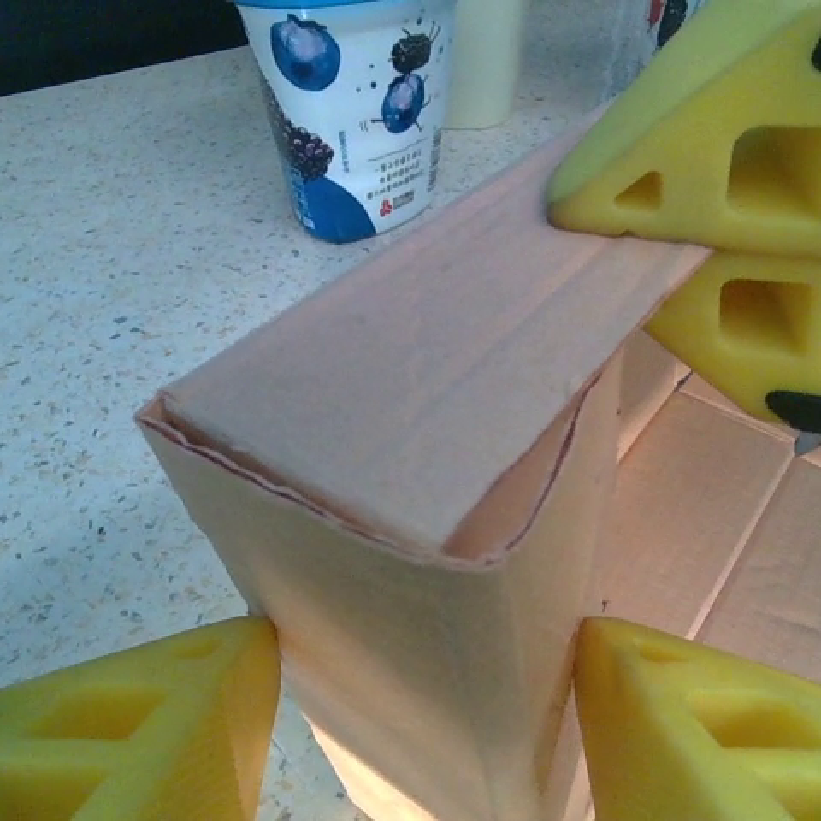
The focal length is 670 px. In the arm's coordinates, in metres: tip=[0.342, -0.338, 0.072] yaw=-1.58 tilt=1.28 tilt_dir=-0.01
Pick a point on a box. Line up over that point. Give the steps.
Box: pixel (385, 394)
Where the gripper would land: (426, 654)
Offset right in the image ~ -0.005 m
Offset up in the image ~ 0.005 m
Image right, in the arm's axes = (cos(yaw), sin(yaw)) = (cos(-1.58), sin(-1.58)) = (-0.009, -1.000)
Image up, in the arm's axes = (-sin(yaw), cos(yaw)) = (1.000, -0.009)
Move = offset right * image right + offset up * image up = -0.005 * (-0.009, -1.000) + 0.005 * (1.000, -0.009) = (0.005, 0.005) m
Target = tip + move = (0.342, -0.338) + (0.005, 0.005) = (0.347, -0.333) m
Distance to move = sqrt(0.005**2 + 0.005**2) = 0.007 m
Lined up already (within 0.02 m)? 0.007 < 0.02, so yes
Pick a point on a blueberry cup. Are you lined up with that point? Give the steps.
Blueberry cup: pixel (353, 103)
Where the gripper would land: (426, 654)
Offset right in the image ~ -0.027 m
Offset up in the image ~ 0.193 m
Image right, in the arm's axes = (cos(yaw), sin(yaw)) = (cos(-1.58), sin(-1.58)) = (-0.009, -1.000)
Image up, in the arm's axes = (-sin(yaw), cos(yaw)) = (1.000, -0.009)
Move = offset right * image right + offset up * image up = -0.027 * (-0.009, -1.000) + 0.193 * (1.000, -0.009) = (0.193, 0.025) m
Target = tip + move = (0.342, -0.338) + (0.193, 0.025) = (0.535, -0.313) m
Distance to move = sqrt(0.193**2 + 0.025**2) = 0.195 m
Lined up (within 0.02 m)? 0.195 >= 0.02, so no
